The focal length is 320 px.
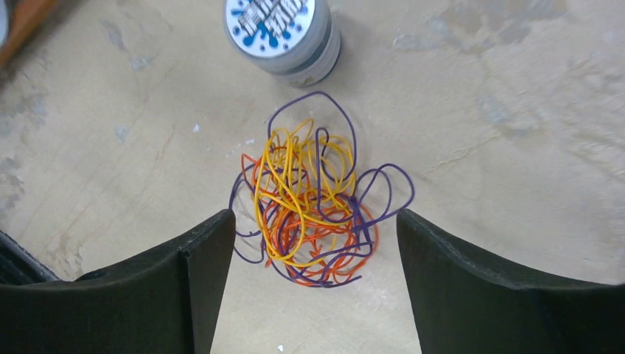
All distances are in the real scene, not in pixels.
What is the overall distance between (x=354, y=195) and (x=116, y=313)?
208mm

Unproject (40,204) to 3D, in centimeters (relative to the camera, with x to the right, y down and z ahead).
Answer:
(-30.2, 2.4, 34.3)

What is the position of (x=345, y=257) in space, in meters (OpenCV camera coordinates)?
(0.022, 0.061, 0.263)

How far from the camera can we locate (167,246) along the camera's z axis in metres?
0.098

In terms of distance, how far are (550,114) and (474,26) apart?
8.2 cm

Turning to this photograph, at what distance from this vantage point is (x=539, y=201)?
22.6 centimetres

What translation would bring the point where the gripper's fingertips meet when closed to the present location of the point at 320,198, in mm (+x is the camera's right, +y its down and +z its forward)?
(4, -2, 109)

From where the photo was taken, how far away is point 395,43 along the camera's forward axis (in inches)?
9.55

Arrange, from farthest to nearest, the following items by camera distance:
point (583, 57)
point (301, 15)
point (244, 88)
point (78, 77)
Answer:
point (78, 77) > point (244, 88) > point (583, 57) > point (301, 15)

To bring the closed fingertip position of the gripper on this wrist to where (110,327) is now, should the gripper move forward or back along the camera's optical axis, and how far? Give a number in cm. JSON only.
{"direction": "back", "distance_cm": 8.9}

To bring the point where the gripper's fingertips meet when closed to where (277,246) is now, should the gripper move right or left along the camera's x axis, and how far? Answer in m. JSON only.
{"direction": "left", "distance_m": 0.032}

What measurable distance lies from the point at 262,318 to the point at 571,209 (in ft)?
0.845

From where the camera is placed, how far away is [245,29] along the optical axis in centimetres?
19.8

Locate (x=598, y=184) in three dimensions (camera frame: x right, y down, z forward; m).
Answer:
(0.191, 0.001, 0.216)

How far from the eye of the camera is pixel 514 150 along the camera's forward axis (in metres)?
0.228

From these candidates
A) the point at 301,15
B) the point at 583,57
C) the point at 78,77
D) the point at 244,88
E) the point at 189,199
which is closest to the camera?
the point at 301,15

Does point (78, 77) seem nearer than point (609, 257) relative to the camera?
No

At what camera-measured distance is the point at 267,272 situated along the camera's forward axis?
0.926ft

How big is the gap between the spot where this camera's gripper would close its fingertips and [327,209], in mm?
108

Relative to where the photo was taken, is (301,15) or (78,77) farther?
(78,77)

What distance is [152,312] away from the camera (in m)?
0.076

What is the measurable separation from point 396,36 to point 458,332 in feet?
0.718

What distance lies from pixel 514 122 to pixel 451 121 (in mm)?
43

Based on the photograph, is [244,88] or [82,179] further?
[82,179]

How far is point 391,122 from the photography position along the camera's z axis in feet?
0.812

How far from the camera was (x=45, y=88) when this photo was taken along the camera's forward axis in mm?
330

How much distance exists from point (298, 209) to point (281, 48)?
0.357 ft
